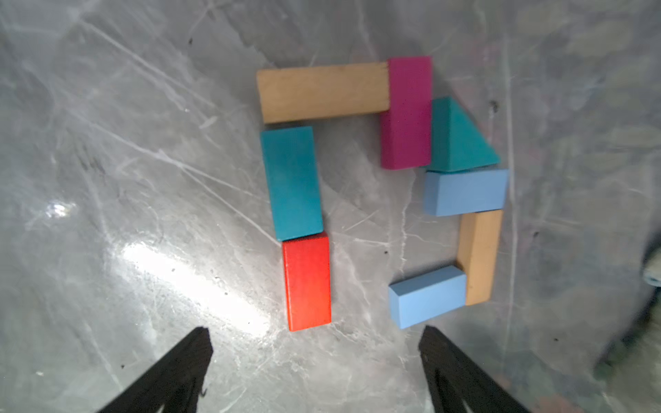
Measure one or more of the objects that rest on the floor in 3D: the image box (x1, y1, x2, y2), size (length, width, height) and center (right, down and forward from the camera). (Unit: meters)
1. teal triangular block: [427, 97, 500, 172], [0.041, 0.040, 0.029], [0.081, -0.044, 0.156] m

